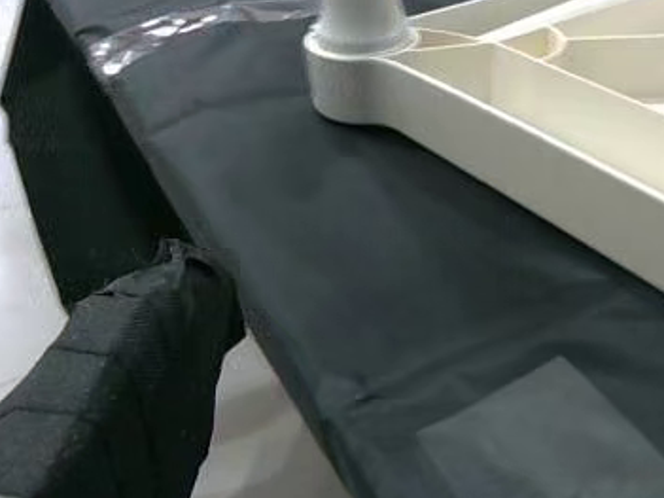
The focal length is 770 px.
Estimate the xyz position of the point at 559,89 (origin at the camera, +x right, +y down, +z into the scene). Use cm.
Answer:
(10.3, -7.2, 33.7)

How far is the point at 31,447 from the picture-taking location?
6.9 centimetres

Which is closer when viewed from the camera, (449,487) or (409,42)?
(449,487)

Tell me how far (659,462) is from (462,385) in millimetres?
61

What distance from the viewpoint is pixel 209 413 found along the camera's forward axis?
0.332ft

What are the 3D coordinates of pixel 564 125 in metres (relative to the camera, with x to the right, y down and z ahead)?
(0.106, -0.056, 0.338)

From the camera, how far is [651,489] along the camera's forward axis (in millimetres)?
201

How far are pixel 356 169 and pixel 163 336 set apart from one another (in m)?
0.265

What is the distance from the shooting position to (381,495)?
21.5 cm

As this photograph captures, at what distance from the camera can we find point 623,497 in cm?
20.0

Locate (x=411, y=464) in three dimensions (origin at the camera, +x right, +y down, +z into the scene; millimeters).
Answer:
(23, 59, 217)

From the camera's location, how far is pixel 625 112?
12.18 inches

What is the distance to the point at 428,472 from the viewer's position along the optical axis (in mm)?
215

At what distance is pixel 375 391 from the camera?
0.788 ft

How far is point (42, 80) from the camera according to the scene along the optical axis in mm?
730

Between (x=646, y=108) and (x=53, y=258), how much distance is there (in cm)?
69.9

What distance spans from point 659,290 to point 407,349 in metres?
0.093

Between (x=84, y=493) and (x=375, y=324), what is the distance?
0.196 meters

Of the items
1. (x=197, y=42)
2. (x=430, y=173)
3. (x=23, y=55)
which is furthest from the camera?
(x=23, y=55)

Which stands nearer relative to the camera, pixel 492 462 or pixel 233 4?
pixel 492 462

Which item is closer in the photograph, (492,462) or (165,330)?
(165,330)

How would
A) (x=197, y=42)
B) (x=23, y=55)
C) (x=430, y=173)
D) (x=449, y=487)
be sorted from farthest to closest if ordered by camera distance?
1. (x=23, y=55)
2. (x=197, y=42)
3. (x=430, y=173)
4. (x=449, y=487)
